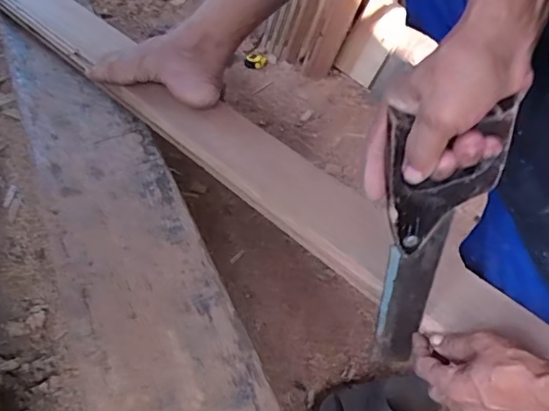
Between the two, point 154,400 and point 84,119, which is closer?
point 154,400

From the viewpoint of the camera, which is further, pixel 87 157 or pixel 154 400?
pixel 87 157

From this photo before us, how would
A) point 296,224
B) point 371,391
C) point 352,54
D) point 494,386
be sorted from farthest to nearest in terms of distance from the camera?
point 352,54
point 371,391
point 296,224
point 494,386

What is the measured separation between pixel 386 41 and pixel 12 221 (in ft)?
4.703

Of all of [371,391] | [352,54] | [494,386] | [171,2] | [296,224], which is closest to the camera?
[494,386]

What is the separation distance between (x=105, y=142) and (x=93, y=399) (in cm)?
38.5

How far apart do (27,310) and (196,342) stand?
324mm

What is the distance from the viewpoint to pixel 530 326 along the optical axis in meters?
0.564

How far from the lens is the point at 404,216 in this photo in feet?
1.441

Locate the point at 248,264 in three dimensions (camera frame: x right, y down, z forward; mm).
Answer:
(-66, 153, 1353)

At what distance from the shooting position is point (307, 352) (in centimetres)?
122.1

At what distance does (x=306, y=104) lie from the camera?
5.898 ft

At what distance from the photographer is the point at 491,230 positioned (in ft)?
1.926

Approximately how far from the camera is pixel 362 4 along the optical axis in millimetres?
1828

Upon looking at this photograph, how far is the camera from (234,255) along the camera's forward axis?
136.1cm

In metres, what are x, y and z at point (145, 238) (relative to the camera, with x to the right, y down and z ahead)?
(-0.161, 0.041, 0.650)

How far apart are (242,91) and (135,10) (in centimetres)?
65.1

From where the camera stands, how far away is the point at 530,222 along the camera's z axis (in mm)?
472

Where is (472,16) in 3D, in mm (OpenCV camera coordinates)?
(127, -122, 333)

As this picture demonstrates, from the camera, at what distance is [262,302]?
1.296m

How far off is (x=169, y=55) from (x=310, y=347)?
30.37 inches

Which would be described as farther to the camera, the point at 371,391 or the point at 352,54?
the point at 352,54

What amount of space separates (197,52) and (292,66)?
128.3 cm
